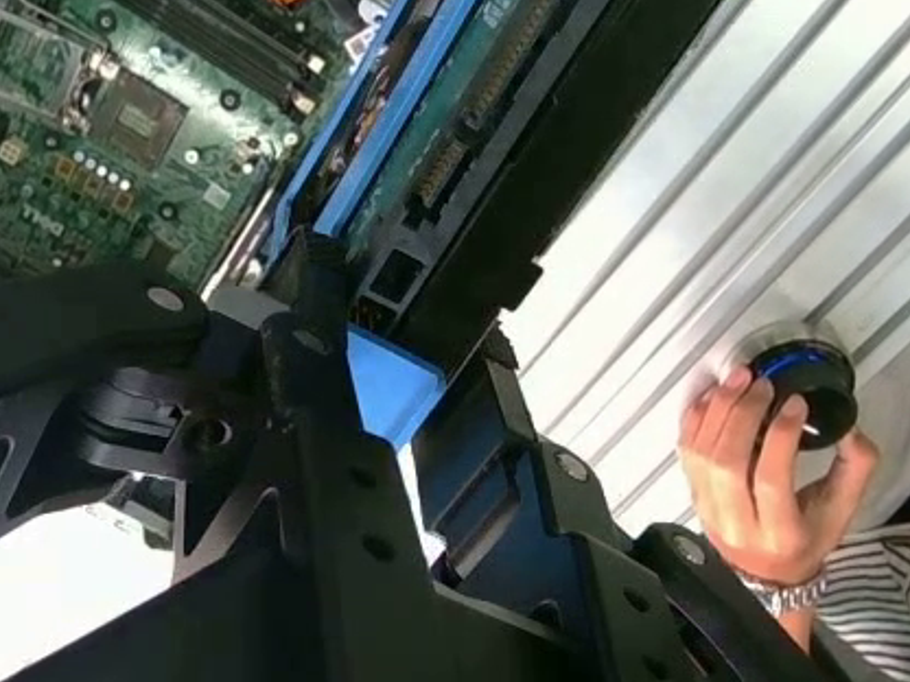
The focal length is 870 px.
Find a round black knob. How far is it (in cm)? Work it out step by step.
Position in the image: (806, 368)
Endpoints: (788, 341), (838, 440)
Apparent size = sqrt((838 - 788)**2 + (440 - 341)**2) = 111 px
Actual size ~ 6.2 cm
Depth = focal length * actual size / apparent size = 870 * 6.2 / 111 = 48.6 cm
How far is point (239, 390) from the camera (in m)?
0.12
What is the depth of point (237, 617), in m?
0.07
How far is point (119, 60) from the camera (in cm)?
46.0
